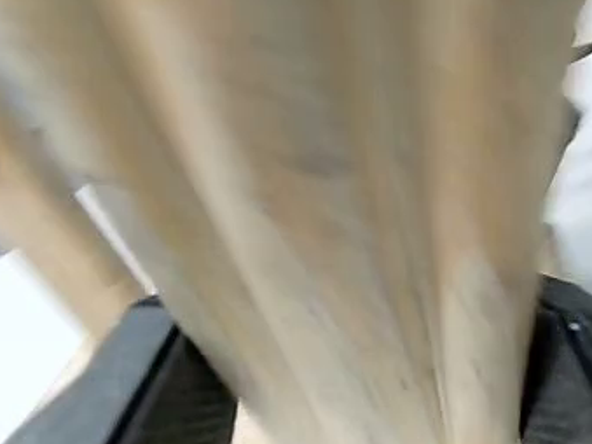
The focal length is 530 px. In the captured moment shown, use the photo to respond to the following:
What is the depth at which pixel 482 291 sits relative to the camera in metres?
0.062

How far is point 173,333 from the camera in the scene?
69 millimetres

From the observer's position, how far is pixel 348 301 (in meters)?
0.064

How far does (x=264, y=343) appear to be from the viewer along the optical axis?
0.072 m

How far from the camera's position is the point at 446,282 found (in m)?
0.063

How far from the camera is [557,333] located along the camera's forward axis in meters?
0.059

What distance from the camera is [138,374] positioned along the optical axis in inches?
2.52

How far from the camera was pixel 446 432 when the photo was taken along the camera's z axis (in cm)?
7.9
